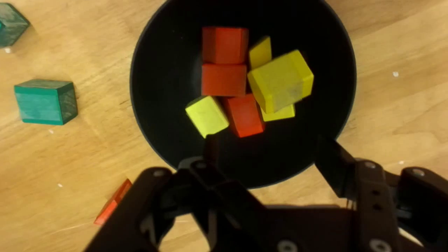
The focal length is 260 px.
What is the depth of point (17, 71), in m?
0.258
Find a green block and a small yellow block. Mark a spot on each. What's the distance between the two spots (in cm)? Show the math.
Green block: at (46, 97), depth ≈ 23.9 cm
Small yellow block: at (205, 114), depth ≈ 22.9 cm
Gap across the image ≈ 15.1 cm
Depth gap = 23.9 − 22.9 = 1.0 cm
Distance = √(gap across the image² + depth gap²) = √(15.1² + 1.0²) = 15.1 cm
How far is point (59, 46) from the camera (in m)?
0.248
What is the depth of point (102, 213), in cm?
28.1
